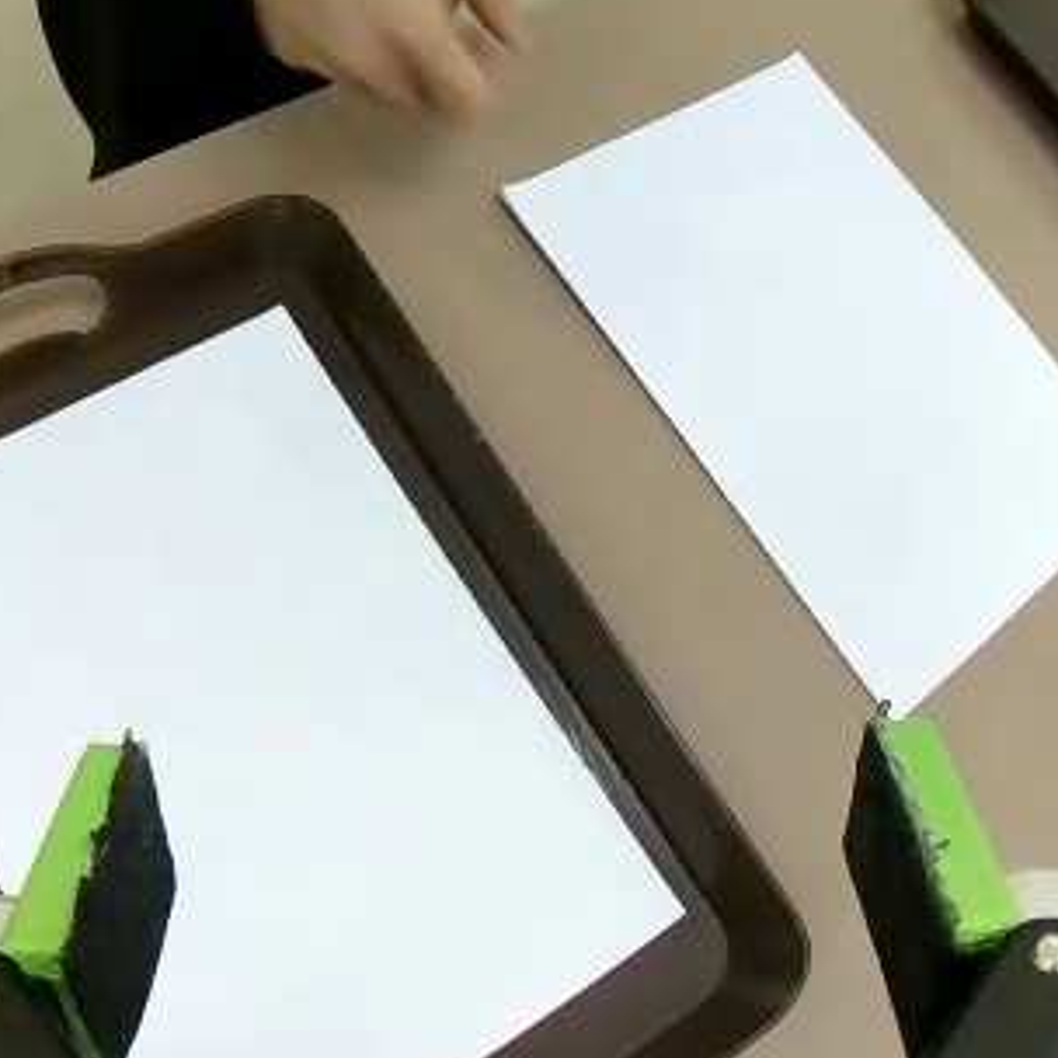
how long is the sheet @ (868,398) Answer: 0.296 metres
